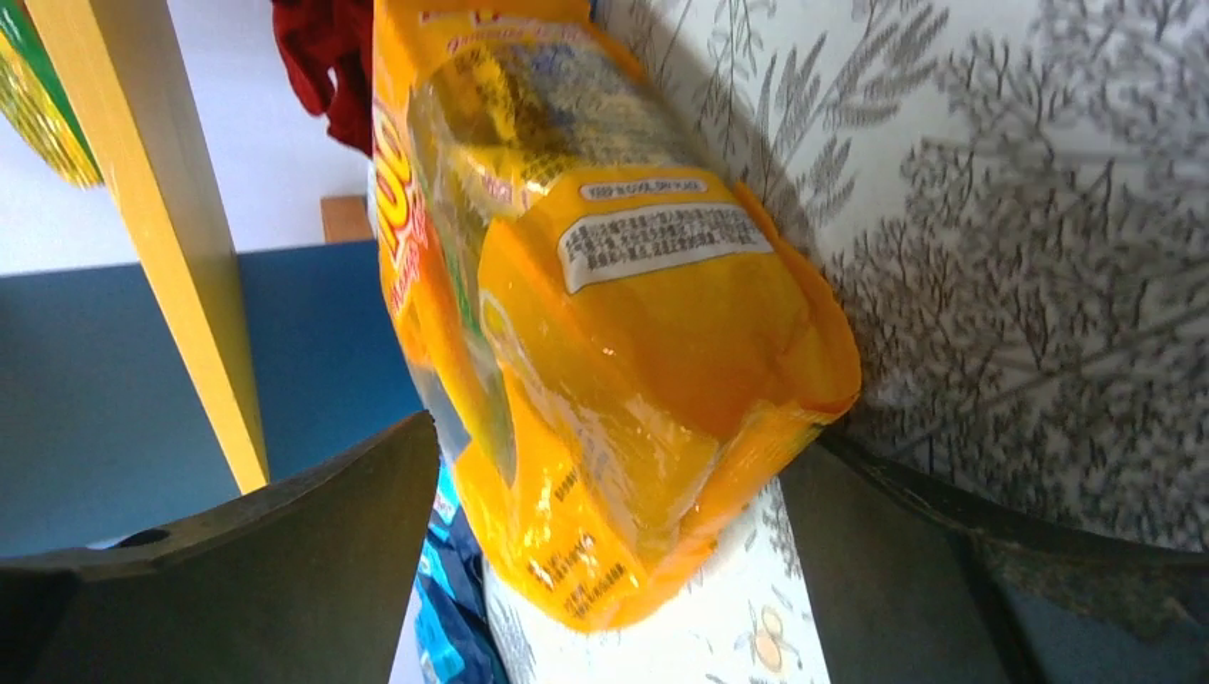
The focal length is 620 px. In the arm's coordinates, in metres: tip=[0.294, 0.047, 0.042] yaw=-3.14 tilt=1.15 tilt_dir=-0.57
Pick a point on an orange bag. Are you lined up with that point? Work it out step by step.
Orange bag: pixel (623, 331)
Going straight down, the gripper lands at: (607, 424)
Error right in the image ~ 0.026 m
Error up in the image ~ 0.033 m
Image right, in the arm's axes = (cos(yaw), sin(yaw)) = (cos(-3.14), sin(-3.14)) = (-1.000, -0.002)
Image up, in the arm's axes = (-sin(yaw), cos(yaw)) = (0.002, -1.000)
Move = error right * image right + error up * image up = 0.026 * (-1.000, -0.002) + 0.033 * (0.002, -1.000) = (-0.026, -0.033) m
New position = tip + move = (0.294, 0.047) + (-0.026, -0.033) = (0.268, 0.014) m
Length of the move = sqrt((-0.026)**2 + (-0.033)**2) = 0.042 m
Lined up (within 0.02 m)? 0.042 >= 0.02, so no
